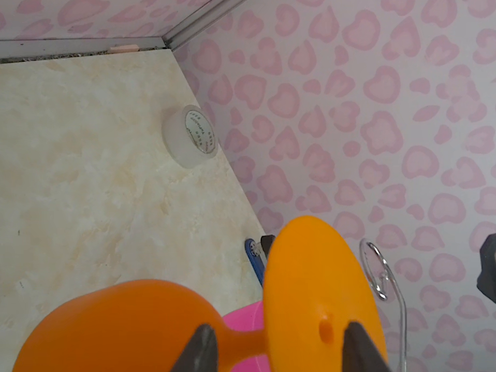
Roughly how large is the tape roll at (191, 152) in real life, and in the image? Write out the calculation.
Real span ~ 9.0 cm
Edge pixels: (175, 113), (203, 161)
Span in the image = sqrt((203 - 175)**2 + (161 - 113)**2) = 56 px
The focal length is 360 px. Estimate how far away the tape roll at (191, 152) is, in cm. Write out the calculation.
Depth = focal length * real span / span in the image = 360 * 9.0 / 56 = 57.9 cm
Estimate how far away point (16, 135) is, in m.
0.399
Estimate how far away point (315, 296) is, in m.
0.125
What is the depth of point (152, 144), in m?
0.586
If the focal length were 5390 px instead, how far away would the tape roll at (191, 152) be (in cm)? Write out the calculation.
Depth = focal length * real span / span in the image = 5390 * 9.0 / 56 = 866.2 cm
